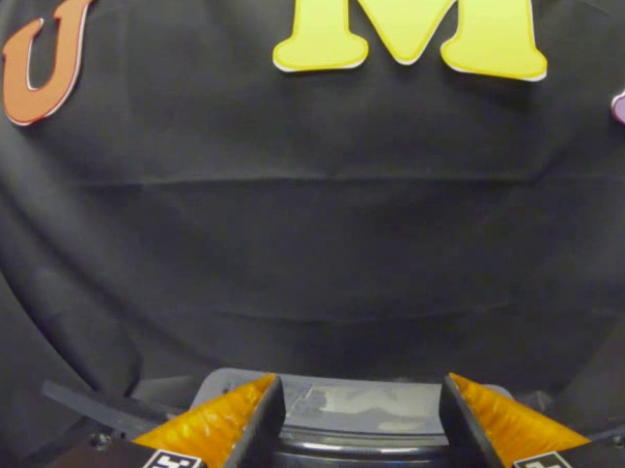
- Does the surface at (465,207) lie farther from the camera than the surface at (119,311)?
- No
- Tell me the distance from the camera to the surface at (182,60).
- 38.2cm
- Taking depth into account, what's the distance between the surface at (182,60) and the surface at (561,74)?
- 53.6cm
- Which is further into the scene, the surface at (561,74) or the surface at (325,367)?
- The surface at (325,367)
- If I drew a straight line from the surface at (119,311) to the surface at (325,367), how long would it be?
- 50.5cm
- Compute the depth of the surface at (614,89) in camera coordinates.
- 30.6cm
